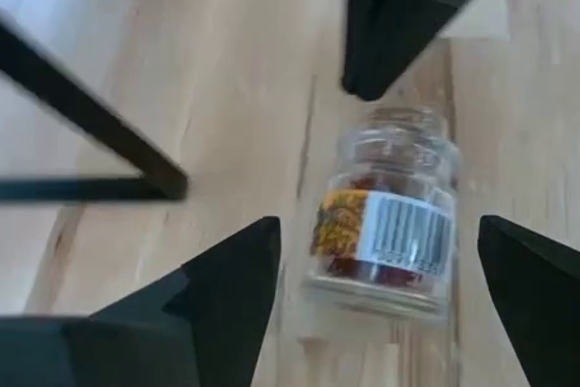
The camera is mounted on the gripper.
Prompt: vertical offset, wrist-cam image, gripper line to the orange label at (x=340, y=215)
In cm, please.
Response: 0.6cm up

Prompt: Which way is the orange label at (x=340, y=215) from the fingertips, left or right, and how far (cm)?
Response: 1.2cm left

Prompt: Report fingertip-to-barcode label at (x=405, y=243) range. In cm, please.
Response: 0.7cm

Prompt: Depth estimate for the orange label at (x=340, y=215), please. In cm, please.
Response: 10.9cm

